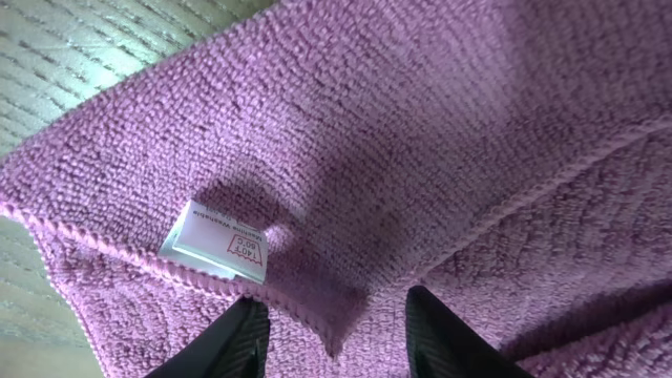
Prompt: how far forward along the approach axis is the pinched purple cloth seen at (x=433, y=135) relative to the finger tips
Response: 1.1 centimetres

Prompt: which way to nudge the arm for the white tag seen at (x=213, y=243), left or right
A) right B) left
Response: B

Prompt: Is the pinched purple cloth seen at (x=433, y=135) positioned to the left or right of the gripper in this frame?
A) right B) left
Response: A

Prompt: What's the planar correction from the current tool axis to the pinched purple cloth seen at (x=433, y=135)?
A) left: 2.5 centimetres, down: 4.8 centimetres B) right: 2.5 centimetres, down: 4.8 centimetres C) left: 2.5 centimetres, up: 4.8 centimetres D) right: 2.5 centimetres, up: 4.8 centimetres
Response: D

